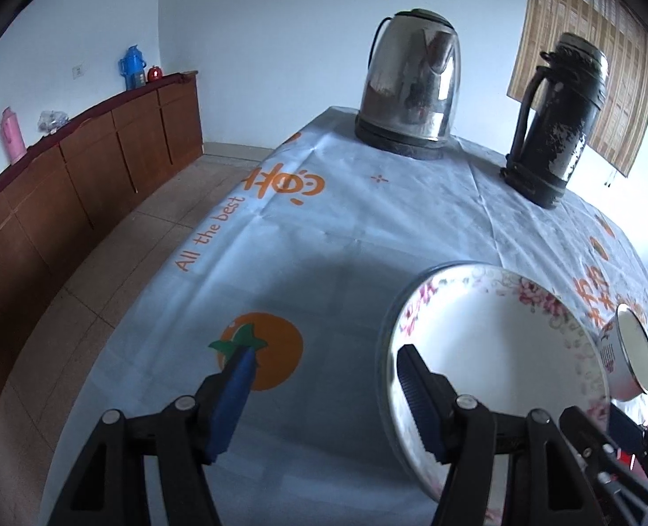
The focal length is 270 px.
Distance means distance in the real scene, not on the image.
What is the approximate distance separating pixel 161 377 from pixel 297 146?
333 millimetres

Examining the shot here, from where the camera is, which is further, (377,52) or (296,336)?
(377,52)

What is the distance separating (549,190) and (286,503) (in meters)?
0.53

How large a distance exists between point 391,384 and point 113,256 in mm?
1705

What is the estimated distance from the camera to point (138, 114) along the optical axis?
1254 mm

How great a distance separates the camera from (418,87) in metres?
0.32

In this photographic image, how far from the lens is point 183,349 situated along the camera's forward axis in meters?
0.15

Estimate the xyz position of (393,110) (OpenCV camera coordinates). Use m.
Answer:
(0.104, -0.231, 0.353)

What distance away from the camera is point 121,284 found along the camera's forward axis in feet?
3.69

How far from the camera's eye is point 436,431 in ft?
0.21

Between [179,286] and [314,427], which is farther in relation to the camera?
[179,286]

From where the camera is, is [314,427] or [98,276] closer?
[314,427]

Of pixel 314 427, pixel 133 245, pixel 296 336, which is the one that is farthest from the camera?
pixel 133 245

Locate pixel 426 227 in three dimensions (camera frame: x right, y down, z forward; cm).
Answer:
(10.3, -3.6, 25.8)

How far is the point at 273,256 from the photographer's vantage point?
0.697 ft

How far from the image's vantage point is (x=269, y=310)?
17.8cm

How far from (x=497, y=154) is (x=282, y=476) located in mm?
684

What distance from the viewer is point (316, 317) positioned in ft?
0.58

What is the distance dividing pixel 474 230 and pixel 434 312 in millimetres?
163

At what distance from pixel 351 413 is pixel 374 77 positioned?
42.6 centimetres

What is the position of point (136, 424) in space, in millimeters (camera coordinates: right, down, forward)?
(-61, 50, 60)

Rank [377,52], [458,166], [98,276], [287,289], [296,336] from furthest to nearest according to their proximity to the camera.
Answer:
1. [98,276]
2. [458,166]
3. [377,52]
4. [287,289]
5. [296,336]

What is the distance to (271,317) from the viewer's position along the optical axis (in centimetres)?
17.5
